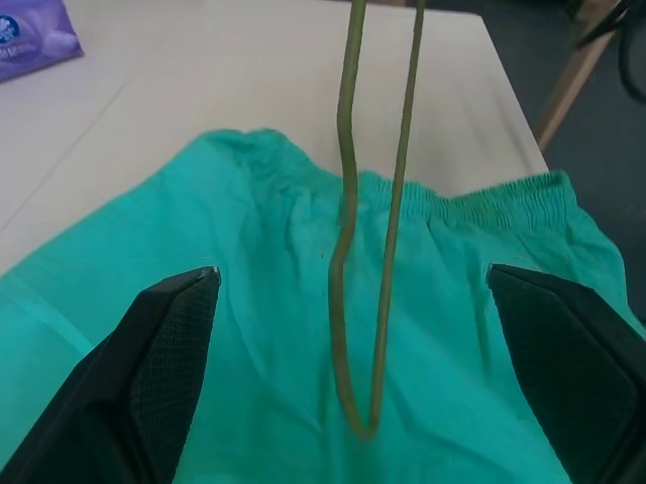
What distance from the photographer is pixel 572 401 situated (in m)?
0.071

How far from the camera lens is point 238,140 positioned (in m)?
0.262

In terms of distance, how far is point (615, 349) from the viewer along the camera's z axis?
0.063 meters

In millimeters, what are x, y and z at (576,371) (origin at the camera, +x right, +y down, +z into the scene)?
(45, 23, 70)

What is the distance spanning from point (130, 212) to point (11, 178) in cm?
11.5

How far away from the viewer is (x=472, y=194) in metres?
0.285

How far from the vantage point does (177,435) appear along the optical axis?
74mm

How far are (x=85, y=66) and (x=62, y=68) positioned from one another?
0.067 ft

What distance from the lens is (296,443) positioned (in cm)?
16.8

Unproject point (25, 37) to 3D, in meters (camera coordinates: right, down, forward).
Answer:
(-0.268, -0.186, 0.355)

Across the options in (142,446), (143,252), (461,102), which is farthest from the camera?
(461,102)

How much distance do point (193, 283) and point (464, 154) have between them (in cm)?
28.8

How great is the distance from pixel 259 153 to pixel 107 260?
4.53 inches

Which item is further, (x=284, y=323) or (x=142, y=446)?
(x=284, y=323)

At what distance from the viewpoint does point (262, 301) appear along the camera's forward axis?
0.208 metres

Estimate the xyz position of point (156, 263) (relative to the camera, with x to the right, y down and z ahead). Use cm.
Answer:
(-9.1, 1.1, 21.7)

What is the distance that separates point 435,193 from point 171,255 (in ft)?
0.575

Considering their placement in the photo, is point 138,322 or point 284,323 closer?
point 138,322

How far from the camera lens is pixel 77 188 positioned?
0.905 ft

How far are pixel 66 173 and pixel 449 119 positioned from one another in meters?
0.315

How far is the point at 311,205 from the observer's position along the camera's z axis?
25.4cm

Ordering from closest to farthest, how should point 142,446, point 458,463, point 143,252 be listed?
point 142,446, point 458,463, point 143,252

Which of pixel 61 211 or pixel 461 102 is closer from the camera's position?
pixel 61 211
